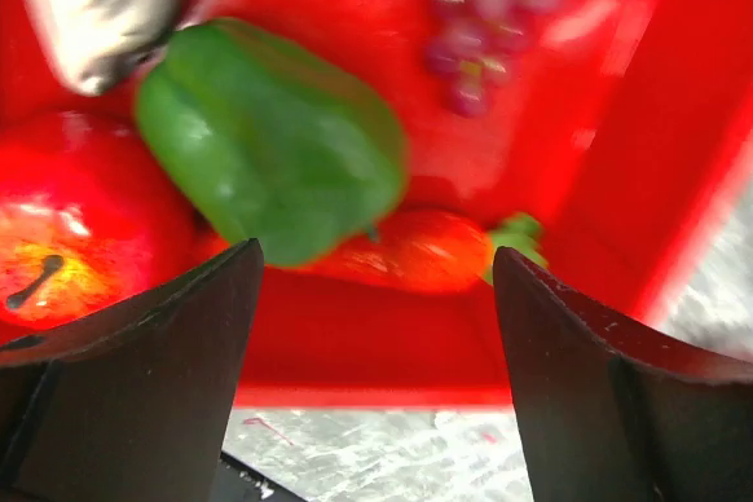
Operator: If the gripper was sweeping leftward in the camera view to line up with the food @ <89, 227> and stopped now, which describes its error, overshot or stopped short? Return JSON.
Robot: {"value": "stopped short"}
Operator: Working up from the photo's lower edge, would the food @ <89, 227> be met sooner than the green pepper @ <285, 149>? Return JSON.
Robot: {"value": "yes"}
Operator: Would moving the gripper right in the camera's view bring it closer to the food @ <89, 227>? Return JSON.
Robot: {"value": "no"}
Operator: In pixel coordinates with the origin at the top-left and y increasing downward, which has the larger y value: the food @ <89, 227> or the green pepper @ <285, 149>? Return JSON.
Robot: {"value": "the food"}
